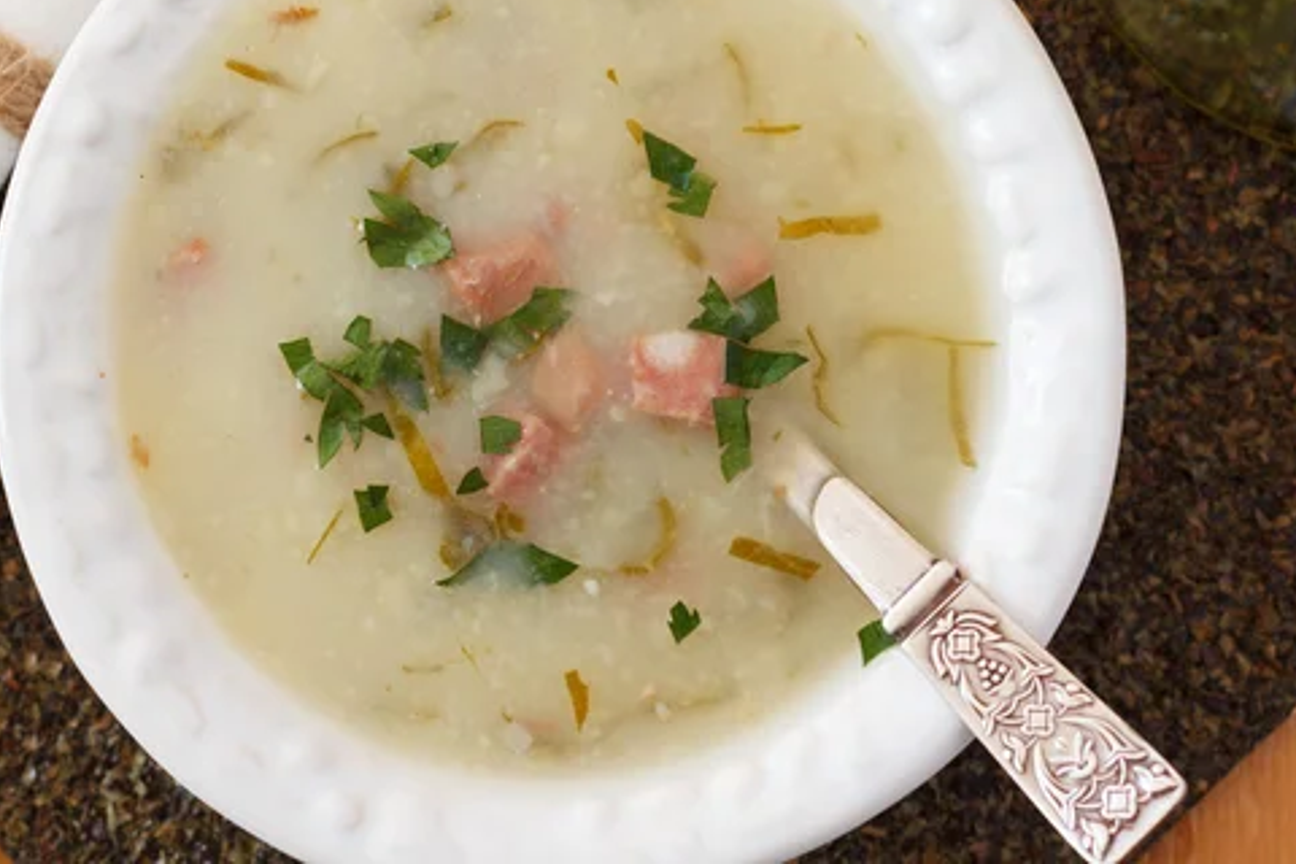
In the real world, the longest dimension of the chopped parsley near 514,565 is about 2.4 centimeters.
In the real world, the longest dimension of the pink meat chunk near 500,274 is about 1.9 centimeters.
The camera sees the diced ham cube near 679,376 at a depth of 43.8 centimeters.
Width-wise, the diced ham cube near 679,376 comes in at 1.8 centimeters.
